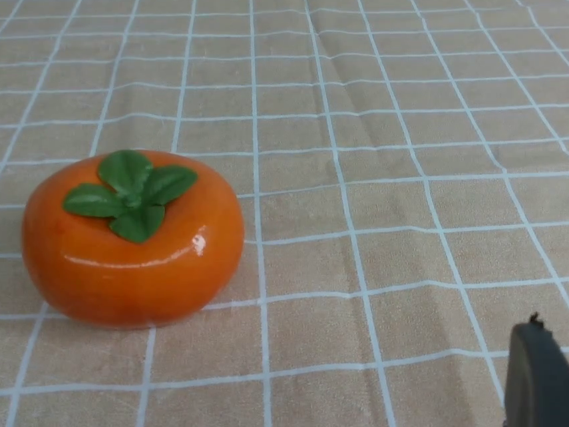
Give me the depth of the persimmon at 133,236. In centimeters, please. 23.7 centimetres
Is pixel 28,394 further back in the scene than pixel 39,165? no
Need depth of pixel 2,314 from the camera. In centimeters, please. 27.8 centimetres
From the camera's point of view, is pixel 542,171 or pixel 371,348 farther away? pixel 542,171
i need the depth for pixel 474,171
In centimeters, please. 35.0 centimetres
What distance separates pixel 296,149 from the camera? In centimeters, please. 37.1 centimetres
